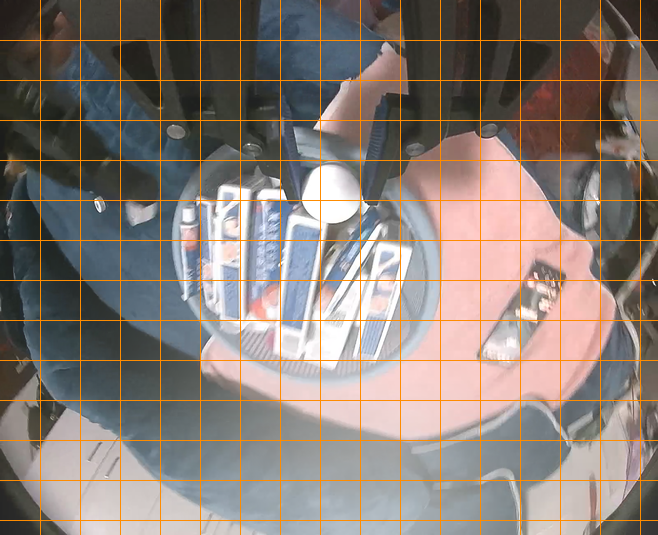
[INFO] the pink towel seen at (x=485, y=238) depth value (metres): 0.22
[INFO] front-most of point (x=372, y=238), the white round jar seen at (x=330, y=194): white round jar seen at (x=330, y=194)
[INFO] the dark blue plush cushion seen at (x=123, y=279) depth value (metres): 0.38
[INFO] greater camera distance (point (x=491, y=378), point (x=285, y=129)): point (x=491, y=378)
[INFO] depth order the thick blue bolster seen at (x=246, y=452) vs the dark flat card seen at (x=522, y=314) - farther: thick blue bolster
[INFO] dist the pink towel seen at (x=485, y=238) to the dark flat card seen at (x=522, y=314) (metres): 0.12
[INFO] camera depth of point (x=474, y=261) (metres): 0.23
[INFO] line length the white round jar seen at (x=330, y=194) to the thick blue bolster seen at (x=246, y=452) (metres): 0.44
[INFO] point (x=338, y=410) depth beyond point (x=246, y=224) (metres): 0.25
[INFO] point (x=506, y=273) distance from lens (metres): 0.23
